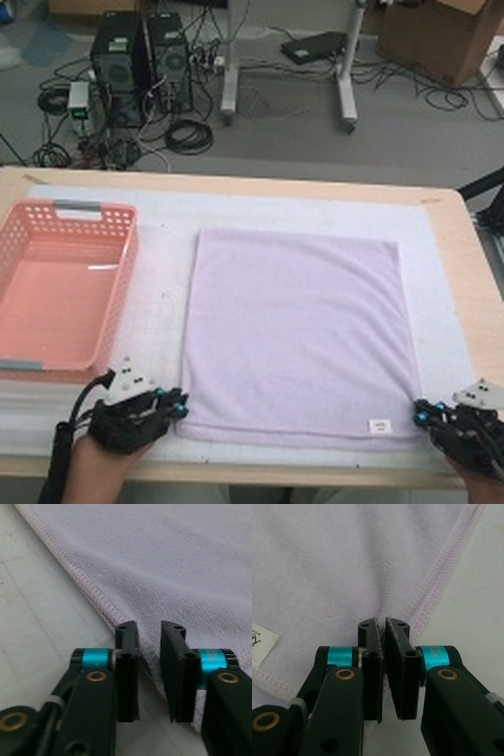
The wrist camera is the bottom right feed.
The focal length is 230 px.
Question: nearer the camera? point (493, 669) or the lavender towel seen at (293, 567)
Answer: point (493, 669)

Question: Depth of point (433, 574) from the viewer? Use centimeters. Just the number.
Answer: 14.0

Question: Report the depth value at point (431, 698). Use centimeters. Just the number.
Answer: 6.9

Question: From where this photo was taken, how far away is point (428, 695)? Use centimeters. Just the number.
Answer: 7.0

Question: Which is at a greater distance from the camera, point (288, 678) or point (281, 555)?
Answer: point (281, 555)

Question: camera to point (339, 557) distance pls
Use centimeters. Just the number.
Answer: 14.6

